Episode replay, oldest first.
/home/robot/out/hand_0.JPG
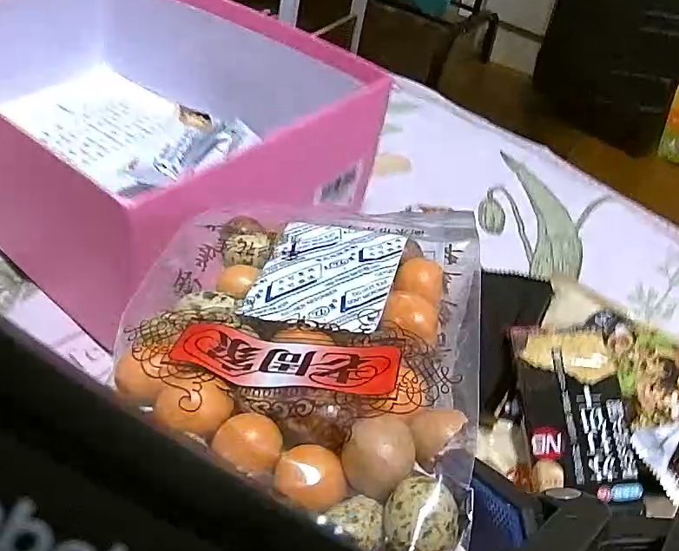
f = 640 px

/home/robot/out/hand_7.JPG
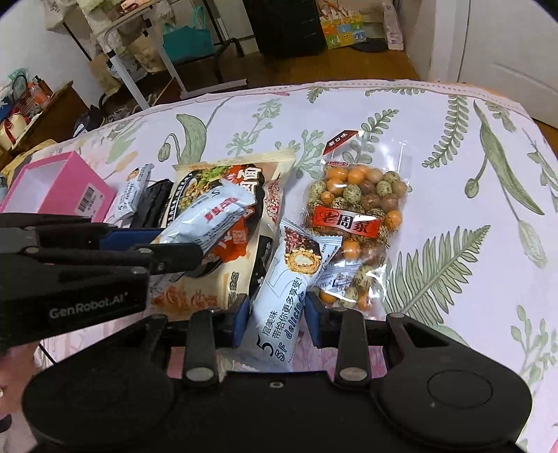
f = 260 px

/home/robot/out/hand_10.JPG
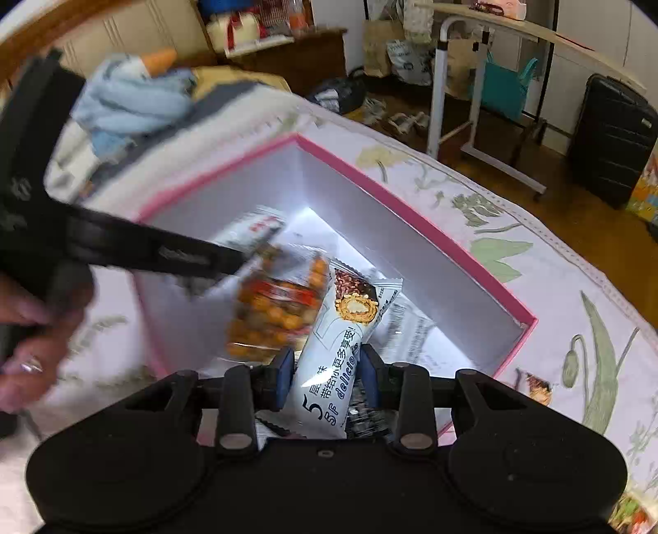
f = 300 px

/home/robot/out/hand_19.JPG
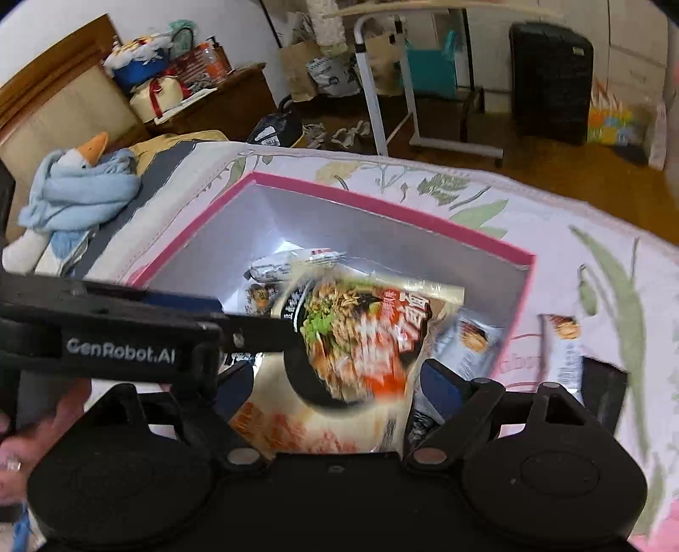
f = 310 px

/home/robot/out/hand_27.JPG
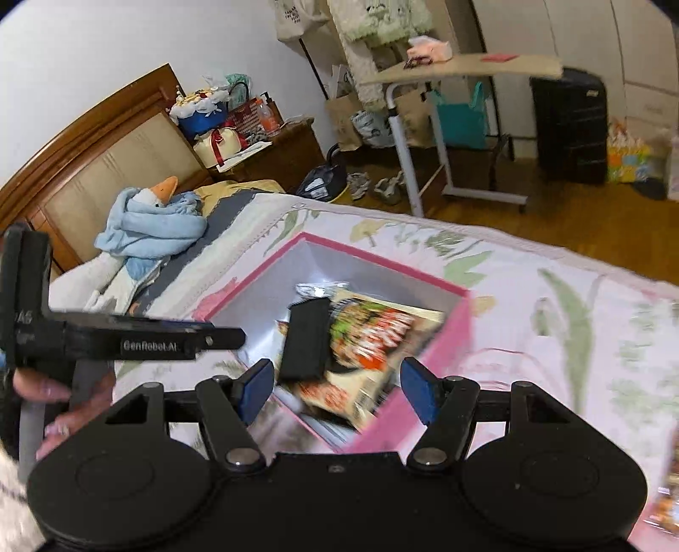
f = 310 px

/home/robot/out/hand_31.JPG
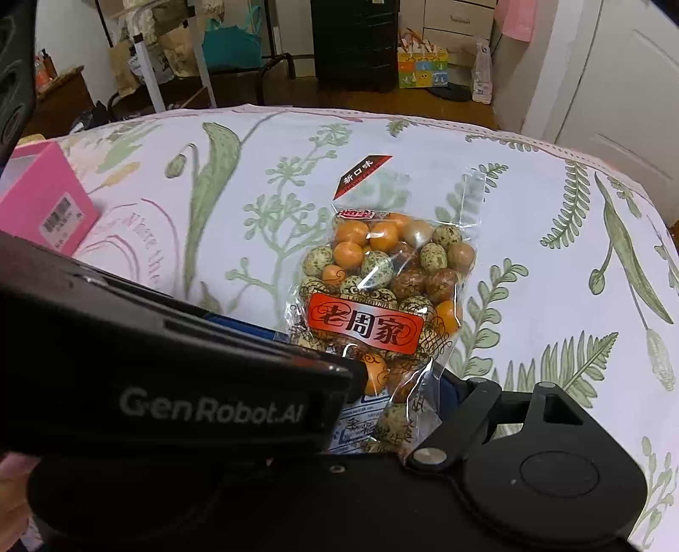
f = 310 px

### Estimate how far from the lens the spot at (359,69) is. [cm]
The camera is 116 centimeters from the spot at (359,69).

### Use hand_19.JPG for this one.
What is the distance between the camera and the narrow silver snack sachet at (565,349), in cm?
About 21 centimeters from the camera.

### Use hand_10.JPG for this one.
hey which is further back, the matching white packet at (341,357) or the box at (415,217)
I think the box.

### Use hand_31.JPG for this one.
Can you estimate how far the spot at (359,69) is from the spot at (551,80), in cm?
Just about 82 centimeters.

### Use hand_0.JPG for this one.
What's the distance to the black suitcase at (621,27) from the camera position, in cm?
Approximately 139 centimeters.

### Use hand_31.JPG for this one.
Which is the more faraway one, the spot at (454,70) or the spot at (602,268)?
The spot at (454,70), it's more distant.

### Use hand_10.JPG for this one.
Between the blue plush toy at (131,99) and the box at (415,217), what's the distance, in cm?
My estimate is 76 centimeters.

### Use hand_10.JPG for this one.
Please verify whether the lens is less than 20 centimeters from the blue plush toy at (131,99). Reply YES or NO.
NO

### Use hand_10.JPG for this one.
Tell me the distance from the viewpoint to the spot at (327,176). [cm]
Roughly 30 centimeters from the viewpoint.

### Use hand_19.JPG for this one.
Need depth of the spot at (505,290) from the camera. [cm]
Estimated at 22 centimeters.

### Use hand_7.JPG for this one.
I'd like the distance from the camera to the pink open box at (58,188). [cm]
Estimated at 25 centimeters.

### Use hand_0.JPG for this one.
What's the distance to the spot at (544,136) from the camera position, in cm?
The camera is 155 centimeters from the spot at (544,136).

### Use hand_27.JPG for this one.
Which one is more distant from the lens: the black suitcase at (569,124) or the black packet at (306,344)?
The black suitcase is the more distant one.

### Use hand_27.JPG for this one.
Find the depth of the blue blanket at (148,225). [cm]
It's about 81 centimeters away.

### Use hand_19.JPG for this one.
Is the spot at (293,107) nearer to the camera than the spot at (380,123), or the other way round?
I'd say the spot at (380,123).

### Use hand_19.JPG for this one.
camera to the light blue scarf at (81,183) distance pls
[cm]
Close to 55 centimeters.

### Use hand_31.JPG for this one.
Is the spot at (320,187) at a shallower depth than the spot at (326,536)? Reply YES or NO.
NO

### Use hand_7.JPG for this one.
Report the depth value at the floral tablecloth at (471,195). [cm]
About 21 centimeters from the camera.

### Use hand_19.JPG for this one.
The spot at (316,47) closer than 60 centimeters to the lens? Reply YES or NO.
NO

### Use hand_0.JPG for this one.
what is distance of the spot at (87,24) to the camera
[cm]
It's 50 centimeters away.

